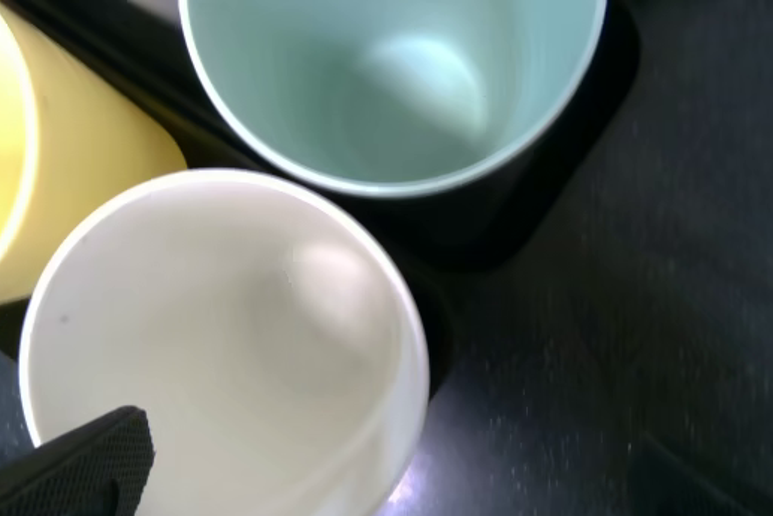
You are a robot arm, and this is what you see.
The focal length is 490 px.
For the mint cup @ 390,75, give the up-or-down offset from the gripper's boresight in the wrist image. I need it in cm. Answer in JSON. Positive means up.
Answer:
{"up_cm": 5.7}
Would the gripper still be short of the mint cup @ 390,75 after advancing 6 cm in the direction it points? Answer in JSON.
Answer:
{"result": true}
